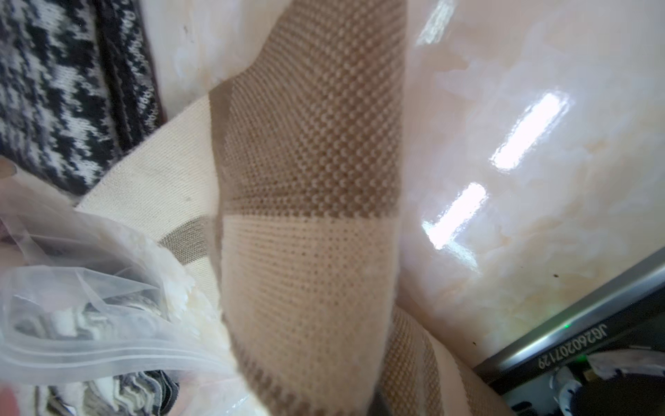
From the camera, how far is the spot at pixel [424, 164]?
0.128 metres
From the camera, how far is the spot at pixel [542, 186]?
0.115 metres
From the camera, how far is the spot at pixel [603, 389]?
0.115 metres
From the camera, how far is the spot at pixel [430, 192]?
0.133 metres
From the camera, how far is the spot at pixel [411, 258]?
0.153 metres
